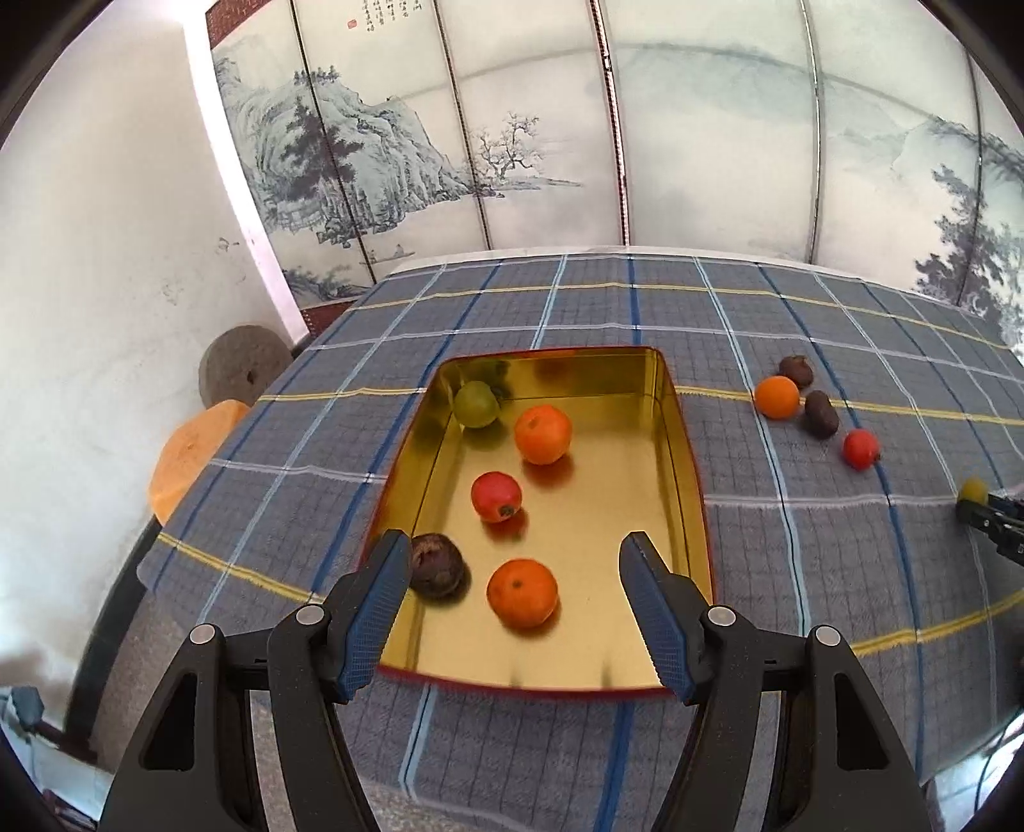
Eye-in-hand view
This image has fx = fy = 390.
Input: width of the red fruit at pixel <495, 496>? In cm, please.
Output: 3.1 cm
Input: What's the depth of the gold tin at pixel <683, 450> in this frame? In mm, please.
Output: 222 mm
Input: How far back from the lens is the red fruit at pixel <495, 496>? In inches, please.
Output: 9.3 in
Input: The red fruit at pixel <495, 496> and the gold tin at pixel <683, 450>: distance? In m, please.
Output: 0.117 m
